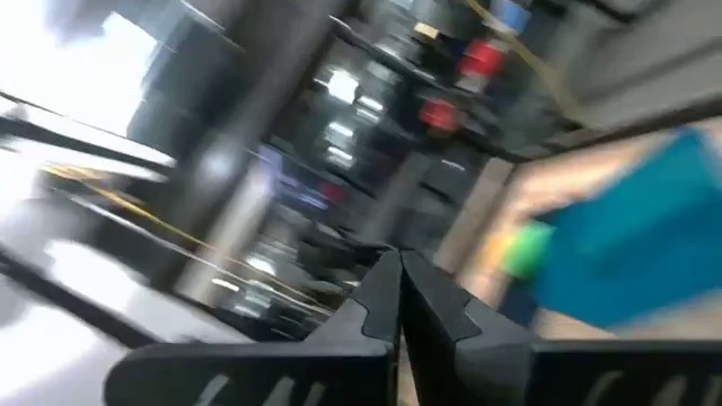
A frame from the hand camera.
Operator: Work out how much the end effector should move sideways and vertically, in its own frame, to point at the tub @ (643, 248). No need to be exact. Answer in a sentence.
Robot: The sideways and vertical offset from the gripper's axis to the tub @ (643, 248) is 27 cm right and 12 cm down.
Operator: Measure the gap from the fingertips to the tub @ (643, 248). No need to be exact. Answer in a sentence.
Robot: The straight-line distance between the gripper tips and the tub @ (643, 248) is 38 cm.
